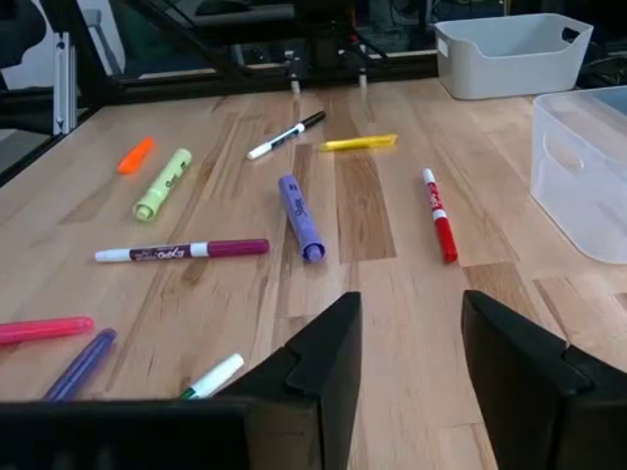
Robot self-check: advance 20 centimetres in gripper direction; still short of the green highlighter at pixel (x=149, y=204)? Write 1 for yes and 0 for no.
1
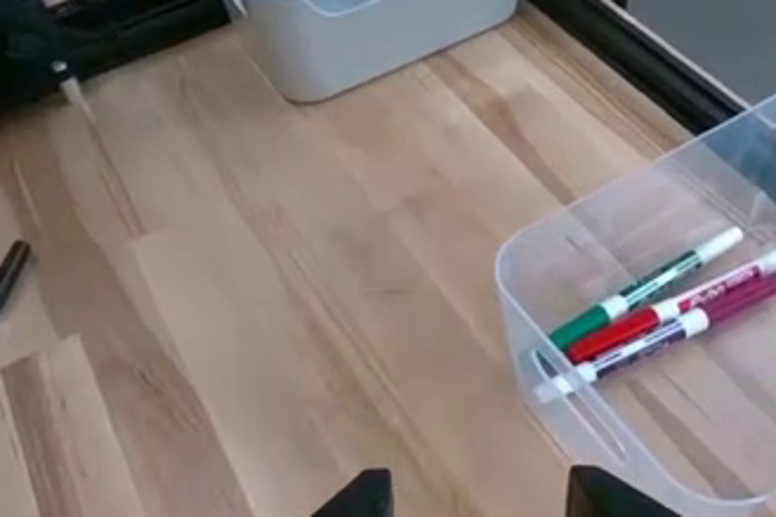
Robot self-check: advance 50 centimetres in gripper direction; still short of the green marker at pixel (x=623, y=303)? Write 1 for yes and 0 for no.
0
